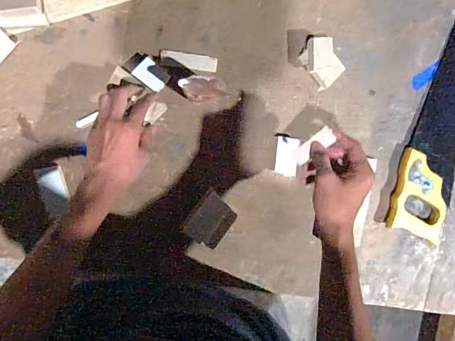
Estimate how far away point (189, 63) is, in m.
0.601
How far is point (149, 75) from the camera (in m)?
0.589
